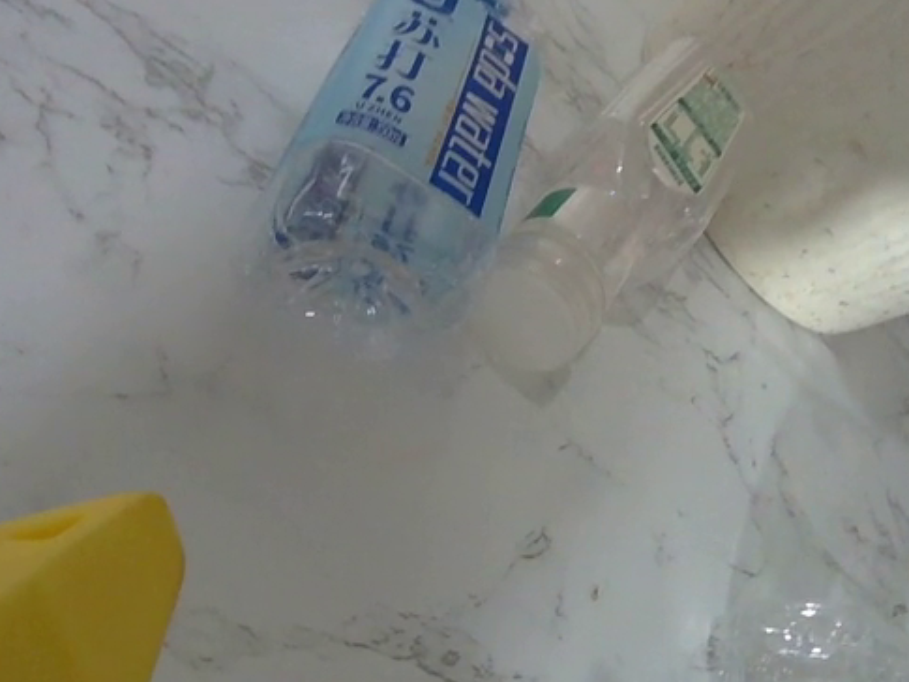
Taken left-right from the claw, the pale blue bottle at column 402, row 143 is located 3.6 cm left.
The gripper's remaining advance to be level with the pale blue bottle at column 402, row 143 is 10.4 cm.
